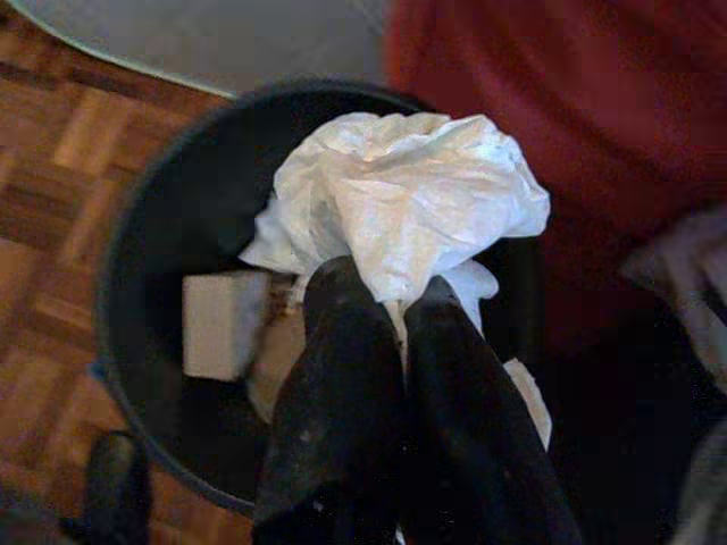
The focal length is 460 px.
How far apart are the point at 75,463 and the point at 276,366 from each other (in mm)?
350

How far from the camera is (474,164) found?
0.098 metres

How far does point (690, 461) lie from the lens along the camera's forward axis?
1.037 feet

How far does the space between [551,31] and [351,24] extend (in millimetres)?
285

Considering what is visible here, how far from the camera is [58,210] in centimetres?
62.1

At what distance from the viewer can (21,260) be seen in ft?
1.992

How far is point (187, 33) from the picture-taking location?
532mm

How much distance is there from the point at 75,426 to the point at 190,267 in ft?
1.115

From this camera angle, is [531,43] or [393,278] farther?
[531,43]

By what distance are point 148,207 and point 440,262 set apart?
282mm

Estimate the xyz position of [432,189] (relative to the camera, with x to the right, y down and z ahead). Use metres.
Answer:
(0.013, -0.015, 0.087)

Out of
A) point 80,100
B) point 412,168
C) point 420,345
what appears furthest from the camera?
point 80,100

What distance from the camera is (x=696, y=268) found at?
302mm

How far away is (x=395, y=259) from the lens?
77 millimetres

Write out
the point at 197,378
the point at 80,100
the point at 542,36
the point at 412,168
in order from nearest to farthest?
1. the point at 412,168
2. the point at 542,36
3. the point at 197,378
4. the point at 80,100

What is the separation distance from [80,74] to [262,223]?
1.490ft

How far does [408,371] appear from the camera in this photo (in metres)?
0.064

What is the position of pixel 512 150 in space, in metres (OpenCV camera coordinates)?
(0.036, -0.029, 0.112)

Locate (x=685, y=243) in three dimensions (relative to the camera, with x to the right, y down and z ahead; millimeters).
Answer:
(218, -17, 312)

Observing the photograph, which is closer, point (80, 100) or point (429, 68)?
point (429, 68)

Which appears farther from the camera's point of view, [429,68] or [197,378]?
[197,378]

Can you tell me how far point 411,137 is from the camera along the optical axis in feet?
0.315

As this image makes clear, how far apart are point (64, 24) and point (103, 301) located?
52.6cm
